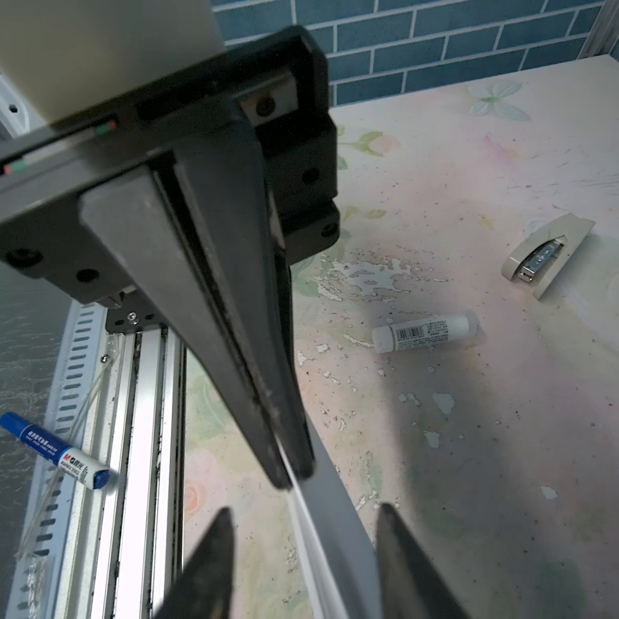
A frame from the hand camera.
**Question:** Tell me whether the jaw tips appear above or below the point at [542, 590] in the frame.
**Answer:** above

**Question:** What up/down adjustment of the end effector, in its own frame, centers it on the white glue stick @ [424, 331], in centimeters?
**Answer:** down: 7.2

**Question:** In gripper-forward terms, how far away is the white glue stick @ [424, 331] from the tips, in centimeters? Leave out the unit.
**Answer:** 23.8

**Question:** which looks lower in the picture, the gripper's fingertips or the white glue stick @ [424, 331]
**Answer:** the gripper's fingertips

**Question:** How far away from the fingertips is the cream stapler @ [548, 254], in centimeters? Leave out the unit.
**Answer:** 39.8

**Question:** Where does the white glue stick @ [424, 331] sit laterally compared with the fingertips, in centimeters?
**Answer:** right: 12.5

